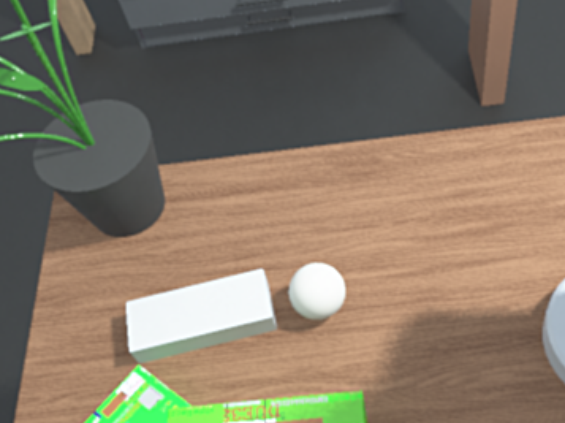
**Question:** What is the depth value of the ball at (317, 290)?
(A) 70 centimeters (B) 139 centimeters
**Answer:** A

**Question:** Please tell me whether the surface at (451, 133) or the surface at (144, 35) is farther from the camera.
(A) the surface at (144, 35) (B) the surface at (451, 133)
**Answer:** A

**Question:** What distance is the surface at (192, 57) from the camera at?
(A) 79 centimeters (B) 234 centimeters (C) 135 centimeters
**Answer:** B

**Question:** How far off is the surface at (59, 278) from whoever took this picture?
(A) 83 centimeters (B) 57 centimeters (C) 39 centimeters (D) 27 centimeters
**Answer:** A

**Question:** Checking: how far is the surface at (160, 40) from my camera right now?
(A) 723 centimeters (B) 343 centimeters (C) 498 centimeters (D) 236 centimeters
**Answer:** D

